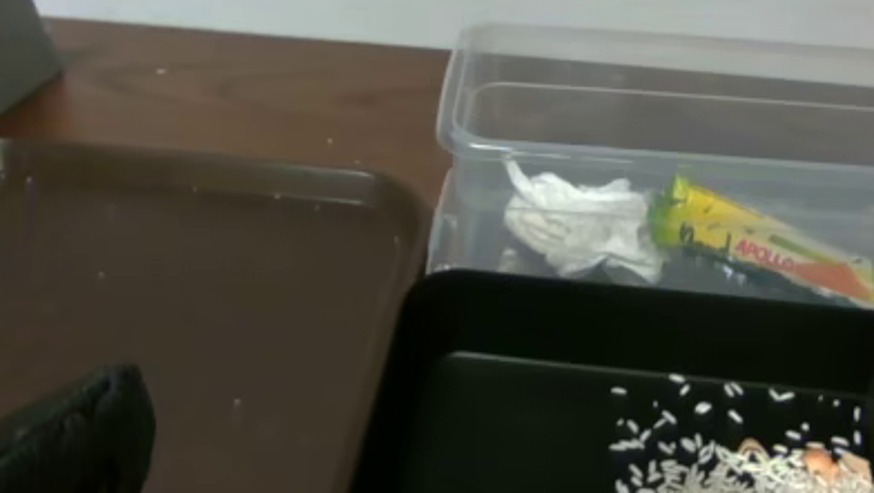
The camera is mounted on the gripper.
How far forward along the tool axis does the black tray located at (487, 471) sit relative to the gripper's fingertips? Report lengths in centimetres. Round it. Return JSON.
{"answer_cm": 13}
